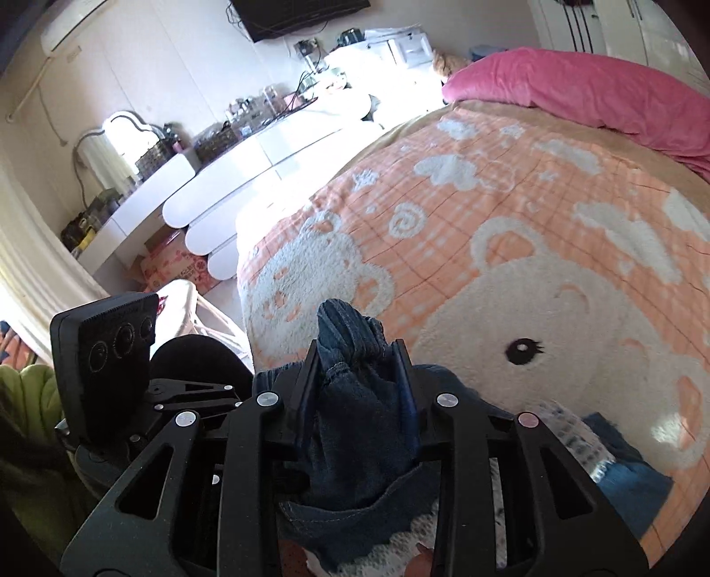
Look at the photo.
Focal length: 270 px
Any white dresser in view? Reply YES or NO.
YES.

